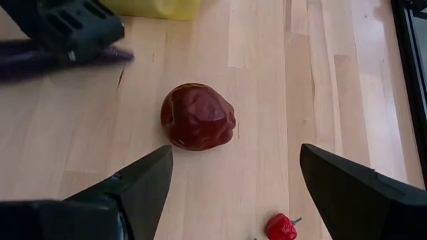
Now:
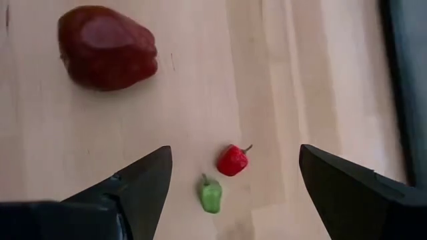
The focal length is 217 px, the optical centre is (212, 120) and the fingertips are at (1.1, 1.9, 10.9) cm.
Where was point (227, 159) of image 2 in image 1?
[278, 228]
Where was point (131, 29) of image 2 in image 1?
[223, 107]
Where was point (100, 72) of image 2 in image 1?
[194, 136]
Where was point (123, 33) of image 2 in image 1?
[218, 109]
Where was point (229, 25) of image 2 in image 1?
[286, 107]
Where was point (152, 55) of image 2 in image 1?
[231, 128]
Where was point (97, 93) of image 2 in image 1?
[180, 150]
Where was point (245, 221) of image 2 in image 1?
out of view
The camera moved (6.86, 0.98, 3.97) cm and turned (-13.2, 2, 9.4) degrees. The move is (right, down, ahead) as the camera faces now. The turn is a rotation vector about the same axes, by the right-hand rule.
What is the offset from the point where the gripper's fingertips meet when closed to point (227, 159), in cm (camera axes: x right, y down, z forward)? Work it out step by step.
Same point in image 1: (278, 228)
Lens distortion: small
Corrected for the turn = (278, 228) rotated by (13.2, -2, -9.4) degrees = (277, 160)
Shift in x = 277 - 227 = 50 px
Pixels from centre = 277 - 212 = 65 px
Depth = (focal length × move right - pixels from centre × move ahead) / shift = (217 × 6.86 - 65 × 3.97) / 50 = (1488.62 - 258.05) / 50 = 1230.57 / 50 = 24.6 cm
Right of the camera = (x - centre x) × depth / focal length = (227 - 212) × 24.6 / 217 = 1.7 cm
Down from the camera = (y - centre y) × depth / focal length = (159 - 120) × 24.6 / 217 = 4.4 cm
Offset = (right, down, depth) - fingertips = (1.7, 4.4, 24.6) - (1.1, 1.9, 10.9) = (0.6, 2.5, 13.7) cm
Would closing now pinch that exact spot? no
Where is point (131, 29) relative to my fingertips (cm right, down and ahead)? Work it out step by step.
Same point in image 1: (223, 107)
Lens distortion: small
Corrected for the turn = (223, 107) rotated by (13.2, -2, -9.4) degrees = (209, 54)
Shift in x = 209 - 131 = 78 px
Pixels from centre = 209 - 212 = -3 px
Depth = (focal length × move right - pixels from centre × move ahead) / shift = (217 × 6.86 - (-3) × 3.97) / 78 = (1488.62 - (-11.91)) / 78 = 1500.53 / 78 = 19.2 cm
Right of the camera = (x - centre x) × depth / focal length = (131 - 212) × 19.2 / 217 = -7.2 cm
Down from the camera = (y - centre y) × depth / focal length = (29 - 120) × 19.2 / 217 = -8.1 cm
Offset = (right, down, depth) - fingertips = (-7.2, -8.1, 19.2) - (1.1, 1.9, 10.9) = (-8.3, -10.0, 8.3) cm
Would closing now pinch that exact spot? no
